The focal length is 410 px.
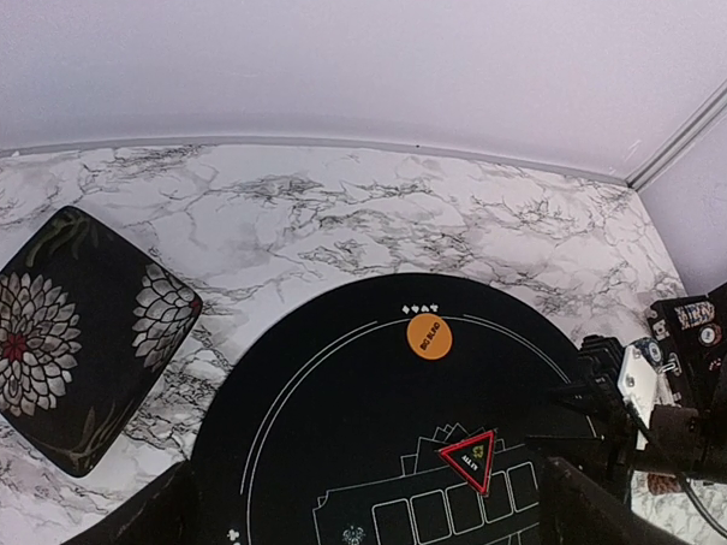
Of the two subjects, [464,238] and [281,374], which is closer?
[281,374]

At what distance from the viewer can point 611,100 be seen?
1.756ft

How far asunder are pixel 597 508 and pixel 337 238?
15.16 inches

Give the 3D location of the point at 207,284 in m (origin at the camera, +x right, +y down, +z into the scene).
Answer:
(-0.147, 0.011, 0.364)

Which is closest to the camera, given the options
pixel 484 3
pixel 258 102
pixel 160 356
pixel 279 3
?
pixel 160 356

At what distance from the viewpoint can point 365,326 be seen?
38.7 cm

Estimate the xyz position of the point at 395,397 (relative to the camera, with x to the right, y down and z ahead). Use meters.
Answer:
(0.030, 0.114, 0.360)

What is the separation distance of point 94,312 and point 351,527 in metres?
0.292

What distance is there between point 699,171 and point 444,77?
0.590 m

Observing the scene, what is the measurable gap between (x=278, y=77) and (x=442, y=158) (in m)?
0.253

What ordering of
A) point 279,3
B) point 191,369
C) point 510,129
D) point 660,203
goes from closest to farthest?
point 191,369 < point 279,3 < point 510,129 < point 660,203

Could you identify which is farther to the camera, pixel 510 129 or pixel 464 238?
pixel 510 129

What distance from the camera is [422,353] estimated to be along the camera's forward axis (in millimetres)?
388

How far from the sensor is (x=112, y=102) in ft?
1.273

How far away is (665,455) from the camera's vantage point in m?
0.223

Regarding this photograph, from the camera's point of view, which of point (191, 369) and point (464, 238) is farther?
point (464, 238)

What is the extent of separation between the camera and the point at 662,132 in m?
0.620

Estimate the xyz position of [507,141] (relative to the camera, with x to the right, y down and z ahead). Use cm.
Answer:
(22.9, -20.9, 59.5)

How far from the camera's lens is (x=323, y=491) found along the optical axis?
0.301m

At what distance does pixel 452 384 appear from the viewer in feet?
1.252

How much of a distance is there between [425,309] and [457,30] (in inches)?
12.71

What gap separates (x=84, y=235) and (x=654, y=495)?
726 millimetres

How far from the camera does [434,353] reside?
391mm
